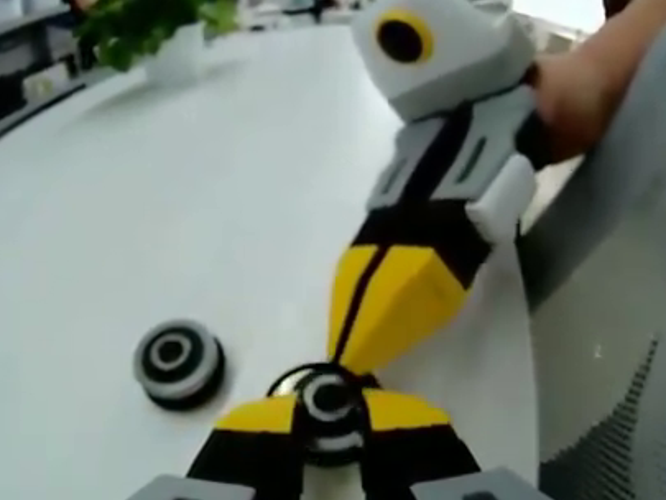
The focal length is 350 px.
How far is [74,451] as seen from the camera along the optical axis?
0.371 ft

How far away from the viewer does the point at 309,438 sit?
0.115 metres

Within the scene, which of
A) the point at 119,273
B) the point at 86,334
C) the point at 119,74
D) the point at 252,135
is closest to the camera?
the point at 86,334

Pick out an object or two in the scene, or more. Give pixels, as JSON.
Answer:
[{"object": "rubber ring", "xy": [334, 441]}]

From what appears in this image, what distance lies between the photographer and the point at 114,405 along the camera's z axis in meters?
0.136

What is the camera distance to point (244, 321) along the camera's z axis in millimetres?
178

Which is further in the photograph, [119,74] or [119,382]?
[119,74]

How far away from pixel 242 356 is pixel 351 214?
127mm

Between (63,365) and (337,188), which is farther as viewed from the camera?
(337,188)

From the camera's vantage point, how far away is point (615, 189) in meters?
0.152

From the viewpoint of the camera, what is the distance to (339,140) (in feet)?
1.126

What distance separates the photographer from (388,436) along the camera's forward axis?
83mm

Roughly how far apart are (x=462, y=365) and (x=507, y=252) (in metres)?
0.093

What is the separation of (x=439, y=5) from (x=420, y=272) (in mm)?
107

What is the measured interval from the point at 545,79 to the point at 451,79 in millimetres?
60

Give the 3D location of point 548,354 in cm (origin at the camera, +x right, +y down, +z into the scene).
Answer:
(13.3, 6.6, 18.0)

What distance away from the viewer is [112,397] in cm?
13.9

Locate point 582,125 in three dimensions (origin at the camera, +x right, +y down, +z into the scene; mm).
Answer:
(139, -66, 148)
